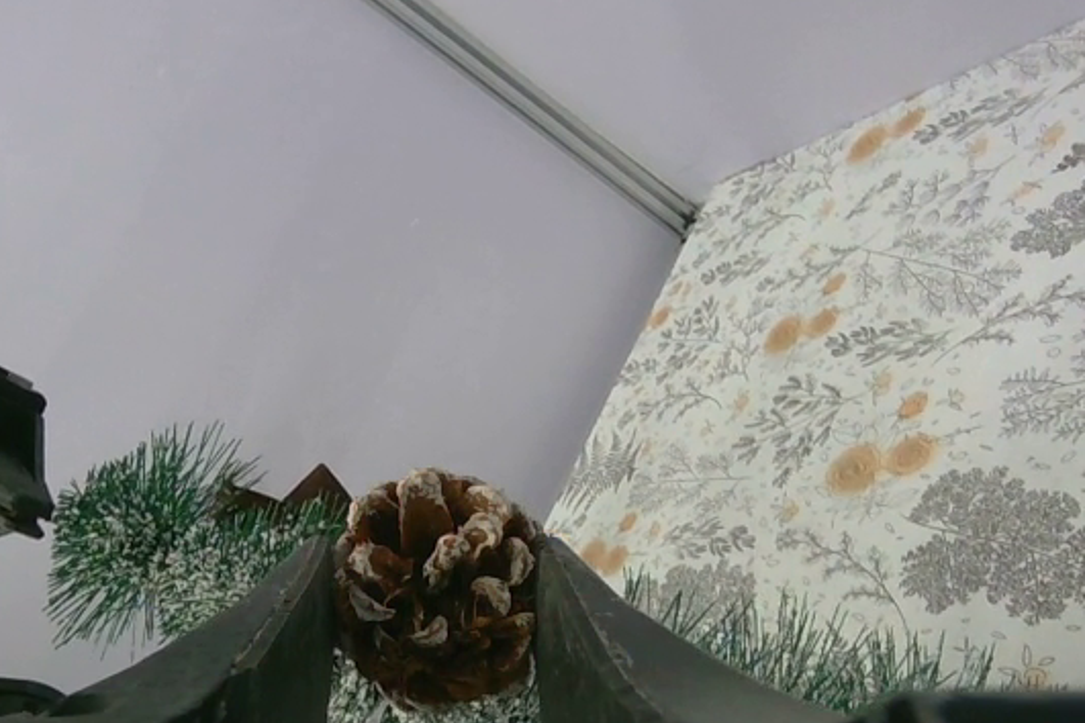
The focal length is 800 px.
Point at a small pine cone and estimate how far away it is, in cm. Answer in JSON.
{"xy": [438, 550], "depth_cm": 13.3}
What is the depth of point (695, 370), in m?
0.772
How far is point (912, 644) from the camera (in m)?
0.416
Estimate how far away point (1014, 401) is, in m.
0.455
